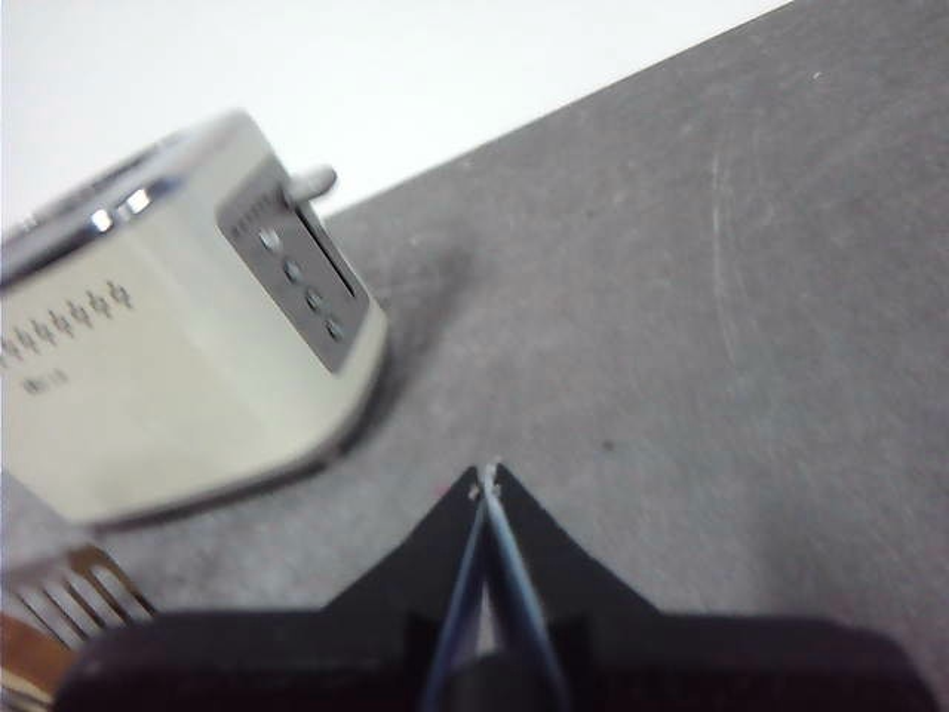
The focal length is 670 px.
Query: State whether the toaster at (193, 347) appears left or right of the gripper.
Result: My answer: left.
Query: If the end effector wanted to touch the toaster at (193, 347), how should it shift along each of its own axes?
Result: Go 151 mm left, 50 mm down and 220 mm forward.
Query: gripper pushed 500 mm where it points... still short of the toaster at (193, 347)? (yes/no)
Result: no
